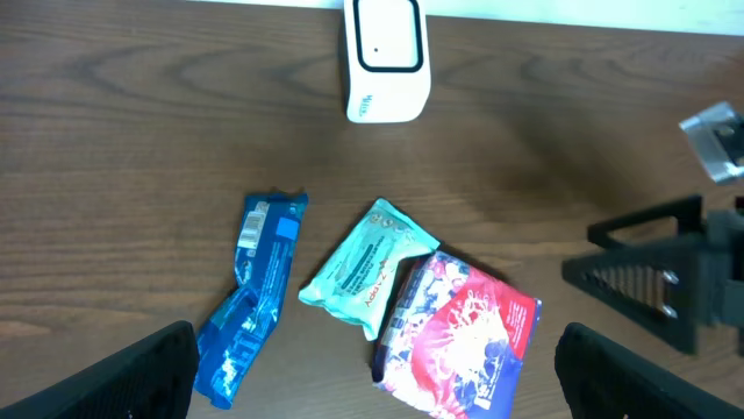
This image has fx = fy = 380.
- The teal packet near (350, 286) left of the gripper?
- Yes
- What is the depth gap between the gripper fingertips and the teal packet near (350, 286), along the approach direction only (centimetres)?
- 21.0 cm forward.
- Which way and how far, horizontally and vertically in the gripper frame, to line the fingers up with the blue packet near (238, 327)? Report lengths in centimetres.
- Go 11.1 cm to the left and 15.0 cm down.
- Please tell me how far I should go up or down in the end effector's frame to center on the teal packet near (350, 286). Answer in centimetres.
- For the arm to point straight at the teal packet near (350, 286), its up/down shift in the gripper's own frame is 14.3 cm down.
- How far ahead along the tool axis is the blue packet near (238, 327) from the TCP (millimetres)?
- Roughly 164 mm ahead of the tips.
